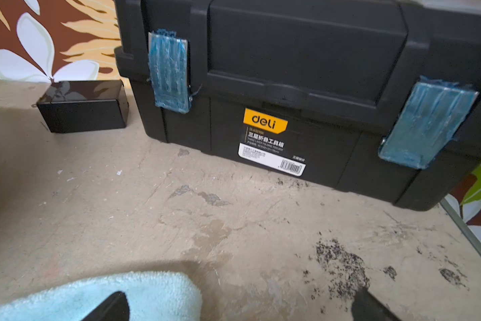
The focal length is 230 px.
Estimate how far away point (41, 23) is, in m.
0.426
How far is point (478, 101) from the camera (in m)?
0.183
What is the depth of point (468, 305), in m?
0.204
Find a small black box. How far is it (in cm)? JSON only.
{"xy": [76, 105], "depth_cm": 31.8}
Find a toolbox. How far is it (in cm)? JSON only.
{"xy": [363, 91], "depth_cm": 20.7}
